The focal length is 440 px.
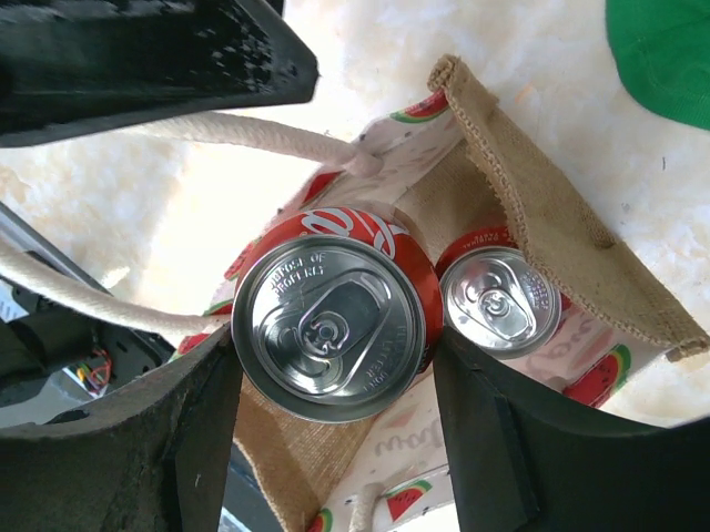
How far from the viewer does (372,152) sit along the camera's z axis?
0.17m

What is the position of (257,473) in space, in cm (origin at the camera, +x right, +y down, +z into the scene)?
(-4.9, 10.3, 21.7)

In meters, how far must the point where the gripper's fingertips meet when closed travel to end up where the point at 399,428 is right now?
0.16

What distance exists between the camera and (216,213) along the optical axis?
376mm

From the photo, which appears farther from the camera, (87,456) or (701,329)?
(701,329)

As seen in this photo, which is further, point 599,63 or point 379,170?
point 599,63

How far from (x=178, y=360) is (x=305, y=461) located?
167mm

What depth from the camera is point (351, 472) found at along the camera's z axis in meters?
0.26

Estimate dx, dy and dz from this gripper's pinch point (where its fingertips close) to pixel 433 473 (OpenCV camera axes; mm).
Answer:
(42, 79, 60)

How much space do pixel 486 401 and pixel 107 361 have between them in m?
0.47

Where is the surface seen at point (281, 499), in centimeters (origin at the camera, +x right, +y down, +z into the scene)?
(-3.8, 11.8, 22.2)

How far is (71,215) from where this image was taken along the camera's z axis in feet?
1.44

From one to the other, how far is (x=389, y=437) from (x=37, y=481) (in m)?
0.25

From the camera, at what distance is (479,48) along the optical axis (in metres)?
0.27

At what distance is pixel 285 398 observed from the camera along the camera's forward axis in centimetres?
12.8

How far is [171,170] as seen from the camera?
38.1 cm

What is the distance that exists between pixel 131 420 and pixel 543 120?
0.918ft

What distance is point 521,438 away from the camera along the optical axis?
75mm

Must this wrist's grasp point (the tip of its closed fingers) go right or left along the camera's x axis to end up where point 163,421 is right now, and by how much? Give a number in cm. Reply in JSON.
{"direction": "left", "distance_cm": 3.1}

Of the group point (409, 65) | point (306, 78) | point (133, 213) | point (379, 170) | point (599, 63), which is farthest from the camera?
point (133, 213)

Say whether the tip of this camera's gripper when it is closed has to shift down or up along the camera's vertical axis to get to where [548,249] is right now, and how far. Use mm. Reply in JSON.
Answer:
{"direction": "up", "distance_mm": 27}

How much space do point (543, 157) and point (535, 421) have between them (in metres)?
0.24

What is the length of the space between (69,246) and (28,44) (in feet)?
1.43

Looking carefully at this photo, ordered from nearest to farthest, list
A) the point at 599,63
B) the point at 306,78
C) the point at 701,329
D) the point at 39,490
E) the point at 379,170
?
the point at 39,490, the point at 306,78, the point at 701,329, the point at 379,170, the point at 599,63

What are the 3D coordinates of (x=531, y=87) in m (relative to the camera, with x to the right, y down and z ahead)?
(0.110, -0.114, 0.269)

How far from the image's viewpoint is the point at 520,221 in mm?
149

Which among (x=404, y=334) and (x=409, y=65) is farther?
(x=409, y=65)
